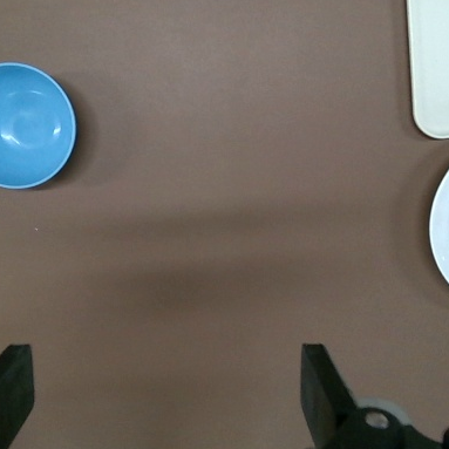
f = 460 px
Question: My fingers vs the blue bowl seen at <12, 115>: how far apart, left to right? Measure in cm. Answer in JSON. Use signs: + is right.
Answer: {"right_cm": -20.2}

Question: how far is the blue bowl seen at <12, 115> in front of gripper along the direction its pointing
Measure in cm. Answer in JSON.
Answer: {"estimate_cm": 36.6}

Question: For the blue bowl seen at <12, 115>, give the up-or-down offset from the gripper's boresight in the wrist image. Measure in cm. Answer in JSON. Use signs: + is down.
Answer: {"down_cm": -10.7}

